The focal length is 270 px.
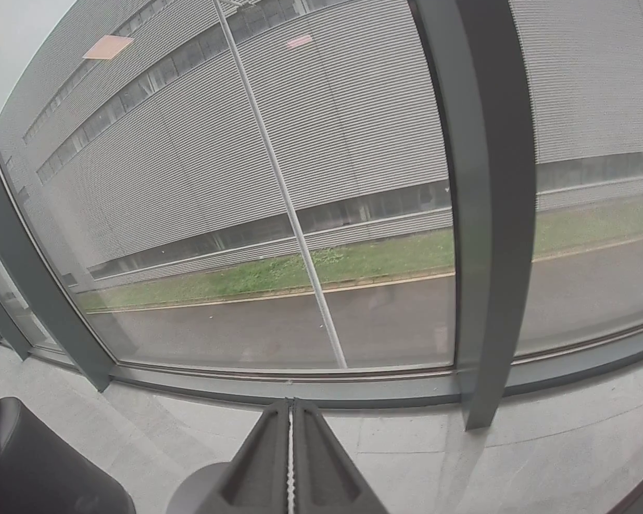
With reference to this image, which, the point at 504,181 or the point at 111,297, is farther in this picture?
the point at 111,297

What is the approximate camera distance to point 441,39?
29.5 centimetres

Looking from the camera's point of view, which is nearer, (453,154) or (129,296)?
(453,154)

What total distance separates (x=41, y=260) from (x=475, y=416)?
1.481 meters

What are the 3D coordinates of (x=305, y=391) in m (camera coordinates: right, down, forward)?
(-0.038, 0.381, 0.715)

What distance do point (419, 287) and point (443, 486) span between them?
44.1 centimetres

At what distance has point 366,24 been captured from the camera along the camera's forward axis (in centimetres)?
35.6

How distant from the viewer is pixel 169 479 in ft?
1.807

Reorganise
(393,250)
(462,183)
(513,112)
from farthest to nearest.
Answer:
(393,250)
(462,183)
(513,112)

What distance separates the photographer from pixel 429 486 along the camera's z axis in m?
0.454

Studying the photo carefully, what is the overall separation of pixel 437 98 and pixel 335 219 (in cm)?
28.4

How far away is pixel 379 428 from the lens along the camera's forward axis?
2.000ft

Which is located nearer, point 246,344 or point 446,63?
point 446,63

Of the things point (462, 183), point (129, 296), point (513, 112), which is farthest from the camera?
point (129, 296)

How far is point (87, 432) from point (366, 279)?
120.4cm

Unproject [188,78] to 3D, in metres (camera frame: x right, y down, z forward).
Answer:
(-0.250, -0.352, 0.425)

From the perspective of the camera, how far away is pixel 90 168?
53.7cm

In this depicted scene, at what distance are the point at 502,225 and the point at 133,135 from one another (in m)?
0.715

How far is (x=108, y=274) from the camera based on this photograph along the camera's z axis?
71.4cm

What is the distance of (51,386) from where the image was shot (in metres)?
0.940

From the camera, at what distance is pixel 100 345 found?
0.916m

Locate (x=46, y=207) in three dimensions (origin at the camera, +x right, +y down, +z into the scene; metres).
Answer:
(-0.928, -0.177, 0.624)

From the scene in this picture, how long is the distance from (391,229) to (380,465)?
1.747 ft
